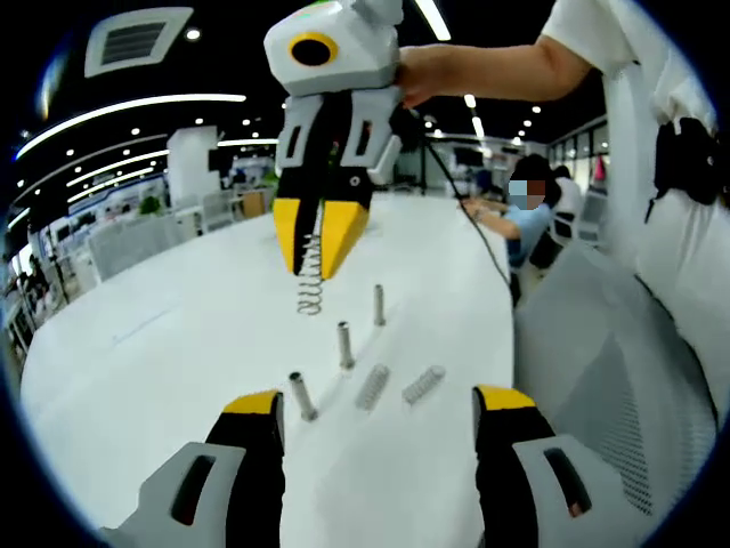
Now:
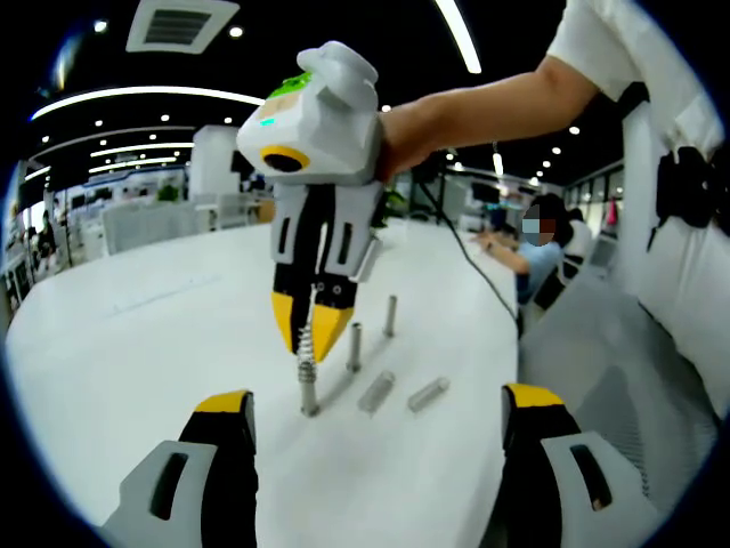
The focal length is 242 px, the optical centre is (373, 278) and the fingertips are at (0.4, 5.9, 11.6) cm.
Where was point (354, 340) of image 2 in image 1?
[344, 339]
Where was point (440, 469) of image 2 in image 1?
[440, 462]
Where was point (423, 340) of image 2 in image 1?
[416, 323]
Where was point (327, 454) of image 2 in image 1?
[330, 457]
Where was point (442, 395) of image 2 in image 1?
[438, 383]
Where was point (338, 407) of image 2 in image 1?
[335, 408]
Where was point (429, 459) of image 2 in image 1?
[428, 452]
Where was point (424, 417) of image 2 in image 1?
[421, 409]
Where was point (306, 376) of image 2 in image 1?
[300, 383]
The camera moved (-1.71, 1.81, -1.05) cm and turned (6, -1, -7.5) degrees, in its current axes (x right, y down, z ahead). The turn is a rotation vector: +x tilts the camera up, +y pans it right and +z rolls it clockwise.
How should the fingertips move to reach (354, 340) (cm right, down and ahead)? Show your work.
In image 1: (344, 339)
Lens distortion: small
With the camera's turn undone = (344, 339) rotated by (-6, 1, 7.5) degrees = (338, 362)
Shift in y = 362 − 340 = 22 px
Pixels from centre = 362 − 278 = 84 px
Depth = (focal length × move down − pixels from centre × move ahead) ÷ shift = (242 × 1.81 − 84 × (-1.05)) ÷ 22 = (438.02 − (-88.2)) ÷ 22 = 526.22 ÷ 22 = 23.9 cm
Right of the camera ≈ -1.9 cm
Down from the camera ≈ 6.3 cm
Offset = (right, down, depth) − fingertips = (-1.9, 6.3, 23.9) − (0.4, 5.9, 11.6) = (-2.3, 0.4, 12.3) cm
Would closing now pinch that exact spot? no
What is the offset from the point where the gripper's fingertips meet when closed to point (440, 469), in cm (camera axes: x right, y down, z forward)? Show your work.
In image 1: (440, 462)
Lens distortion: large, but it mostly cancels out here
With the camera's turn undone = (440, 462) rotated by (-6, 1, 7.5) degrees = (422, 515)
Shift in y = 515 − 469 = 46 px
Pixels from centre = 515 − 278 = 237 px
Depth = (focal length × move down − pixels from centre × move ahead) ÷ shift = (242 × 1.81 − 237 × (-1.05)) ÷ 46 = (438.02 − (-248.85)) ÷ 46 = 686.87 ÷ 46 = 14.9 cm
Right of the camera ≈ 5.6 cm
Down from the camera ≈ 15.9 cm
Offset = (right, down, depth) − fingertips = (5.6, 15.9, 14.9) − (0.4, 5.9, 11.6) = (5.2, 10.0, 3.3) cm
Would closing now pinch that exact spot? no
